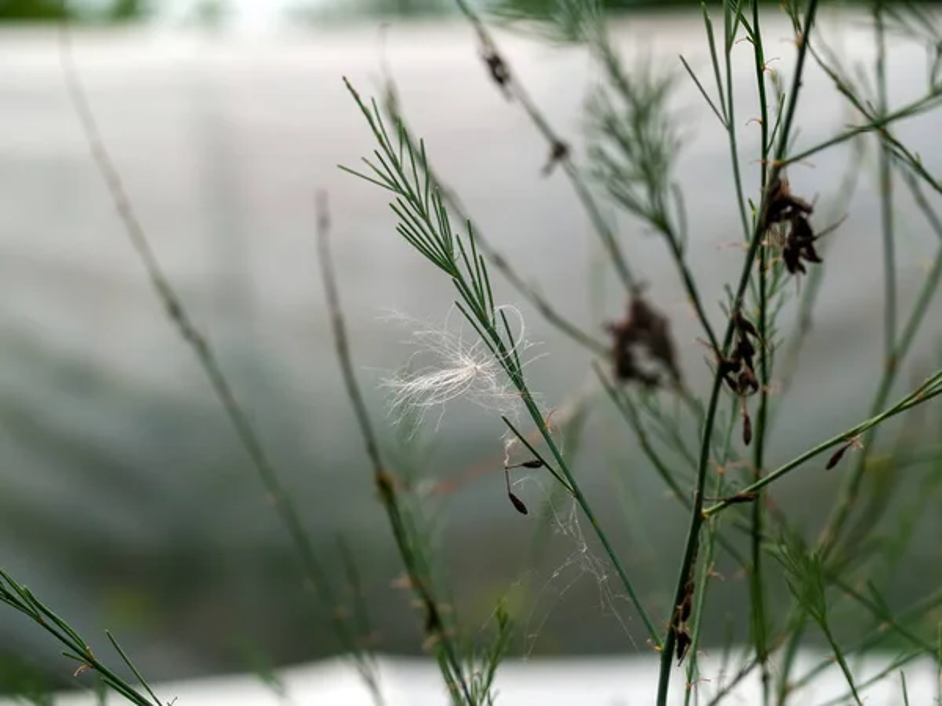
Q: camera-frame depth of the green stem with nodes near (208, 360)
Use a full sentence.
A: The range from the camera to the green stem with nodes near (208, 360) is 49.7cm.
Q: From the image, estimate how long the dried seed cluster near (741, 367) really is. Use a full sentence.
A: The physical length of the dried seed cluster near (741, 367) comes to roughly 2.5cm.
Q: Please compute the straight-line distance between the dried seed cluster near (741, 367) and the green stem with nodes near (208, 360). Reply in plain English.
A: Straight-line distance, the dried seed cluster near (741, 367) to the green stem with nodes near (208, 360): 19.9cm.
